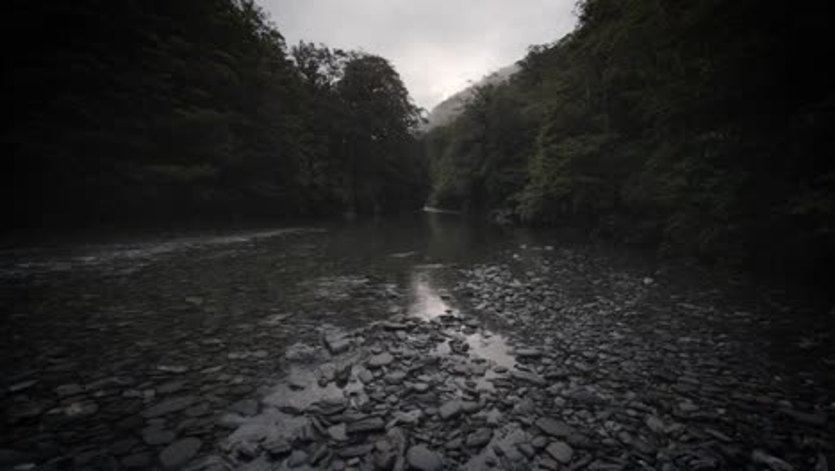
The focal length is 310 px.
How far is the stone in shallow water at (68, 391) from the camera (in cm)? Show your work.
Edge pixels: (55, 392), (82, 386)
Physical size ≈ 24.1 cm
Size in pixels = √((82 − 55)² + (392 − 386)²) = 28 px
Distance = focal length × physical size / size in pixels = 310 × 24.1 / 28 = 266.8 cm
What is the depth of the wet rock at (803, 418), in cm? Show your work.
Edge pixels: (781, 413), (826, 421)
Physical size ≈ 36.2 cm
Size in pixels = √((826 − 781)² + (421 − 413)²) = 46 px
Distance = focal length × physical size / size in pixels = 310 × 36.2 / 46 = 244.0 cm
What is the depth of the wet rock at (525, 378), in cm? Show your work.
Edge pixels: (510, 371), (545, 382)
Physical size ≈ 37.7 cm
Size in pixels = √((545 − 510)² + (382 − 371)²) = 37 px
Distance = focal length × physical size / size in pixels = 310 × 37.7 / 37 = 315.9 cm
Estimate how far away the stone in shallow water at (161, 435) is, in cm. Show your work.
Edge pixels: (142, 435), (176, 435)
Physical size ≈ 23.8 cm
Size in pixels = 176 − 142 = 34 px
Distance = focal length × physical size / size in pixels = 310 × 23.8 / 34 = 217.0 cm
